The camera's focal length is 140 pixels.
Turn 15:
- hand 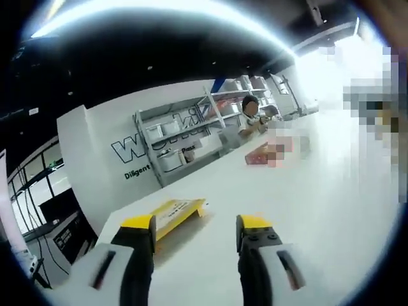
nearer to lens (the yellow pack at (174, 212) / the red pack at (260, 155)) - The yellow pack
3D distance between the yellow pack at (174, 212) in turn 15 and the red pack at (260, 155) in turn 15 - 44 centimeters
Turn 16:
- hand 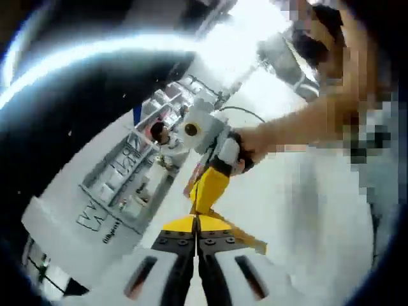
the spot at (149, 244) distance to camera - 64 centimeters
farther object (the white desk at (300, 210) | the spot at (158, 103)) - The spot at (158, 103)
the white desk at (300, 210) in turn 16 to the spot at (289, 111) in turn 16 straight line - 39 centimeters
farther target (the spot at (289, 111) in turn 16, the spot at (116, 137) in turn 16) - The spot at (116, 137) in turn 16
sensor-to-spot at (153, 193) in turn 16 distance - 212 centimeters
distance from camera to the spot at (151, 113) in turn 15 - 227 centimeters
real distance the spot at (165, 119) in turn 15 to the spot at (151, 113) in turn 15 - 42 centimeters
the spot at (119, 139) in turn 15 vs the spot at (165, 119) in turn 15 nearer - The spot at (119, 139) in turn 15
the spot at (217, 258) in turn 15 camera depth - 21 centimeters
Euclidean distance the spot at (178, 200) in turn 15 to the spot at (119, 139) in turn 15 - 227 centimeters
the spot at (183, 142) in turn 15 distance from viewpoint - 275 centimeters
